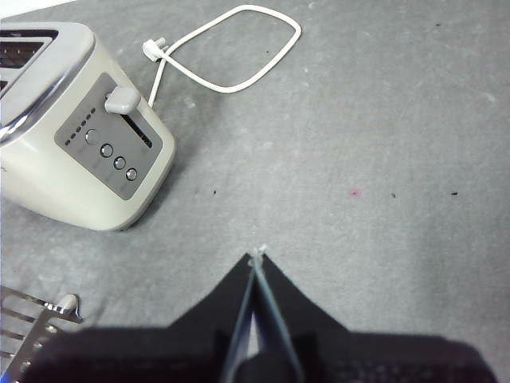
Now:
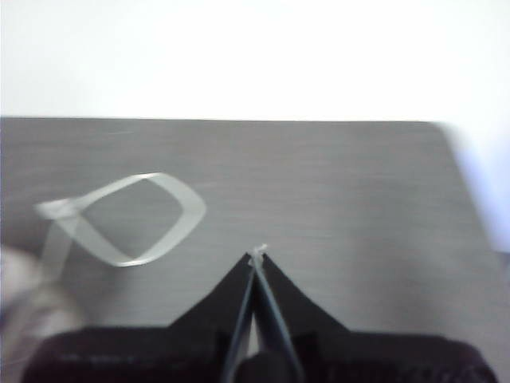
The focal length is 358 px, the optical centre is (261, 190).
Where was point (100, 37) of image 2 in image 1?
out of view
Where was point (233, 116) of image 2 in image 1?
out of view
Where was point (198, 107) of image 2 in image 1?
out of view
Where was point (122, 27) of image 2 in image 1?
out of view
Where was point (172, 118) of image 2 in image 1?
out of view
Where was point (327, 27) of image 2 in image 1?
out of view
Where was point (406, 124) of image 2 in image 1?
out of view
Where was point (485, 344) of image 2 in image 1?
out of view
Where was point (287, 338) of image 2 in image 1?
on the gripper
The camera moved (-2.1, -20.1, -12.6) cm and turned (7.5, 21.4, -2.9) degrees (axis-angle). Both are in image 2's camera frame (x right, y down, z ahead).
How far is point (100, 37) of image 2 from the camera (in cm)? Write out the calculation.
In image 1: out of view, so can't triangulate
Estimated depth: about 66.7 cm
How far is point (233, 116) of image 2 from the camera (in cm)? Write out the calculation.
In image 1: out of view, so can't triangulate
Estimated depth: about 82.6 cm
